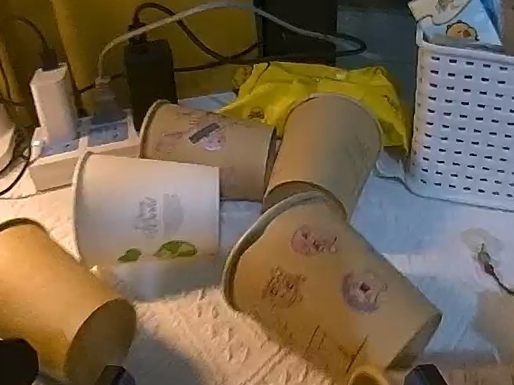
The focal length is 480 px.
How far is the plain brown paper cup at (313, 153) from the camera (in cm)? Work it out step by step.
True size ~ 6.0 cm
Edge pixels: (282, 144), (371, 170)
Size in the image = sqrt((371 - 282)**2 + (170 - 144)**2) = 93 px
Distance from the camera = focal length * true size / size in the image = 480 * 6.0 / 93 = 31.0 cm
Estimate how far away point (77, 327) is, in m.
0.197
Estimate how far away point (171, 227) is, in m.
0.259
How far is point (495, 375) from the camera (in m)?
0.157
